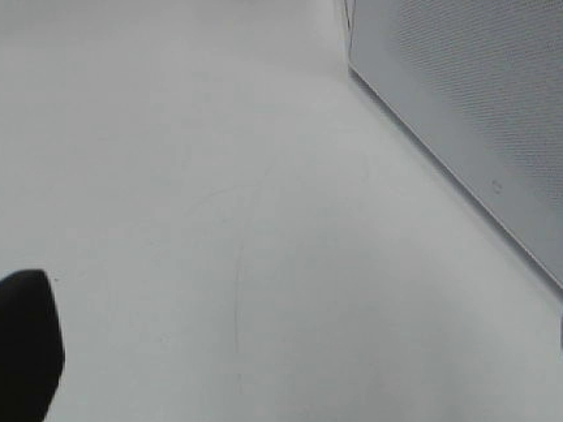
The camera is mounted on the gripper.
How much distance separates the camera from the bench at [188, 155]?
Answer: 49.7 centimeters
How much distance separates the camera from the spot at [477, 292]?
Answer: 41.4 centimeters
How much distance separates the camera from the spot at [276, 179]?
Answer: 48.0 centimeters
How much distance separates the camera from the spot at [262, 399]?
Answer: 37.4 centimeters
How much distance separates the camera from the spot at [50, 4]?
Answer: 62.9 centimeters
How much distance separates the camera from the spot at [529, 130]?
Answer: 37.7 centimeters
